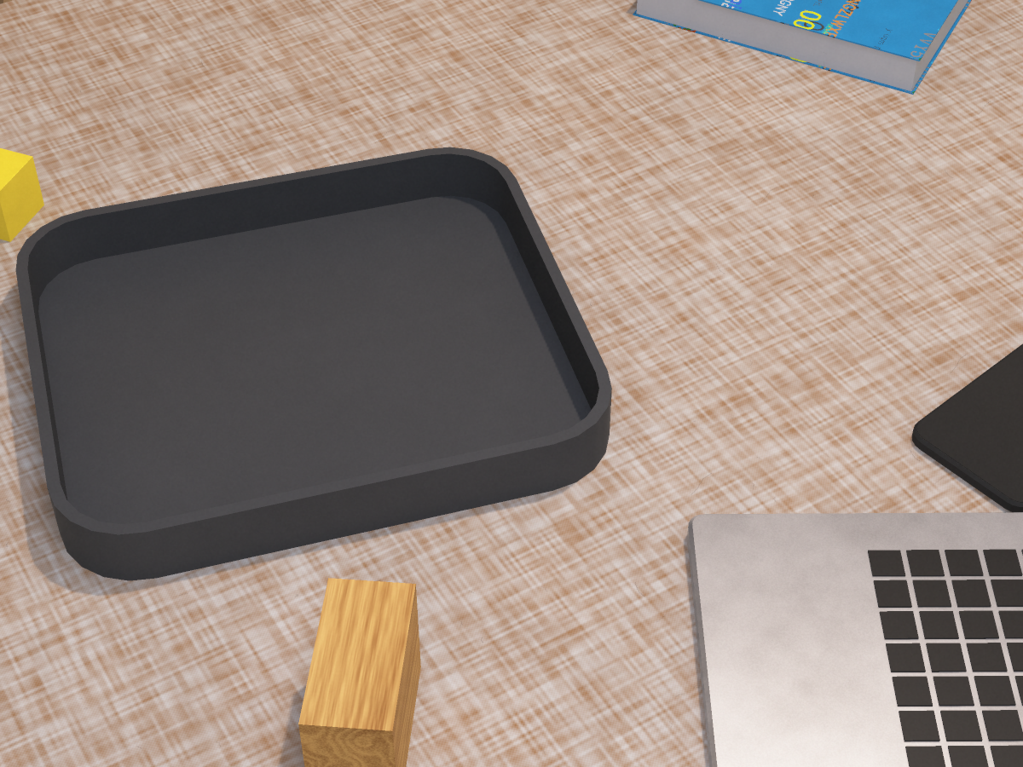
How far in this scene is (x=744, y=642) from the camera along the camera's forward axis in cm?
83.9

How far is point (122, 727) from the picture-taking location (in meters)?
0.820

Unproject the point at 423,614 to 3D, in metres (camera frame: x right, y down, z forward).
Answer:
(-0.043, 0.113, 0.866)

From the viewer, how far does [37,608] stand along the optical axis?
0.869m

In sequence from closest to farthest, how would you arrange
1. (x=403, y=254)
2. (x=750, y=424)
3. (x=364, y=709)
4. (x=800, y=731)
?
1. (x=364, y=709)
2. (x=800, y=731)
3. (x=750, y=424)
4. (x=403, y=254)

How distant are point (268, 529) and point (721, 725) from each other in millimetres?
243

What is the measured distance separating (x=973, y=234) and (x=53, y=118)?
0.587 metres

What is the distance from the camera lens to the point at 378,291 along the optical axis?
1.029m

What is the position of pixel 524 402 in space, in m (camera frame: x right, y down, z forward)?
(0.007, 0.010, 0.965)

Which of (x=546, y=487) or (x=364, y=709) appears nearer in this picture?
(x=364, y=709)

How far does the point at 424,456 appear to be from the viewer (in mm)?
936

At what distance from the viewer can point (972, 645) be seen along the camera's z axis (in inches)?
32.91

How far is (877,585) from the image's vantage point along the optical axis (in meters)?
0.862

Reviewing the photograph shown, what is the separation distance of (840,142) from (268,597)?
49.3cm

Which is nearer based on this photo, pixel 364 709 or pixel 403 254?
pixel 364 709

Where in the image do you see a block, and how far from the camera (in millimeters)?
(362,677), 763 millimeters

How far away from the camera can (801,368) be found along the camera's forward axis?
98.8 cm

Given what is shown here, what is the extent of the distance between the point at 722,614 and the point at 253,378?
29.6cm
